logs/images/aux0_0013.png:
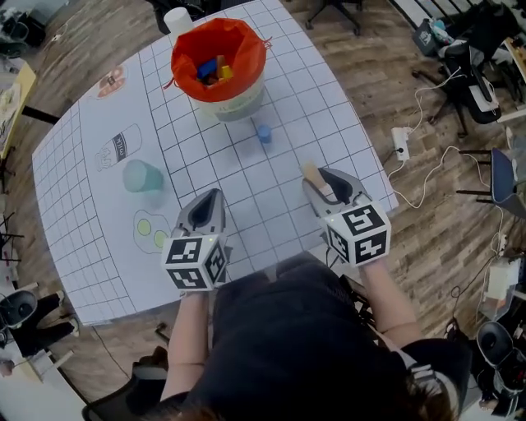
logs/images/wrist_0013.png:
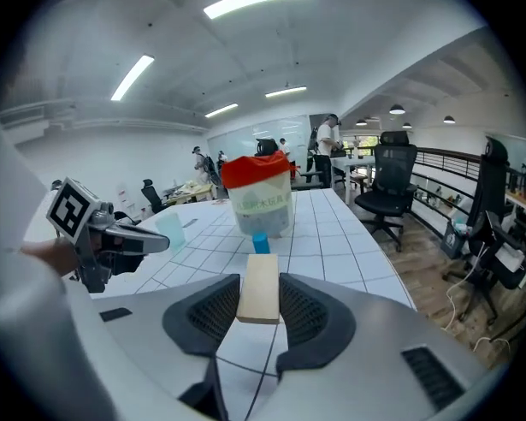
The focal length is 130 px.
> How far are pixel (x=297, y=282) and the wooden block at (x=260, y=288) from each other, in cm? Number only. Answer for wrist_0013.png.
3.6
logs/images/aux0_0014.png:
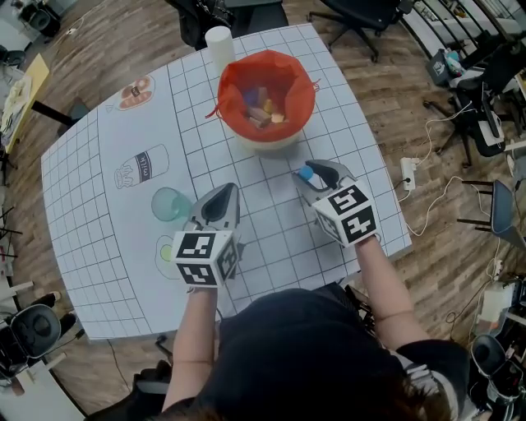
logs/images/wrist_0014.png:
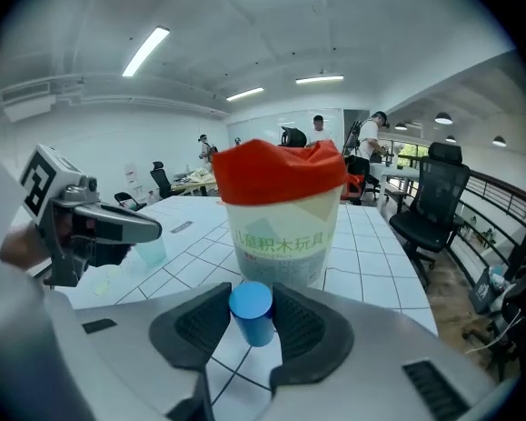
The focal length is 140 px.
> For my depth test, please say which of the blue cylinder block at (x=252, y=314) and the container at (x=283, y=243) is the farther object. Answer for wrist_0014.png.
container
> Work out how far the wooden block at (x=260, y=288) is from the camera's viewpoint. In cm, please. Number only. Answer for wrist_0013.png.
10.4
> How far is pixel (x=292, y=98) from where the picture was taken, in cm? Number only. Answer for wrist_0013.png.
364.1
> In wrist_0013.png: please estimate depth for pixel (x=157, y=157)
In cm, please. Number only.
307.1
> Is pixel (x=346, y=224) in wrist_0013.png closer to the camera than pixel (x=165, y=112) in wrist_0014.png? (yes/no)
yes
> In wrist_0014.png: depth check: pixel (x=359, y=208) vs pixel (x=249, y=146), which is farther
pixel (x=359, y=208)
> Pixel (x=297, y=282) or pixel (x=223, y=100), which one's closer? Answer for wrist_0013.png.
pixel (x=297, y=282)
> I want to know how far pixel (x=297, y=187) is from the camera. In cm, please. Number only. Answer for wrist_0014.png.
12.5
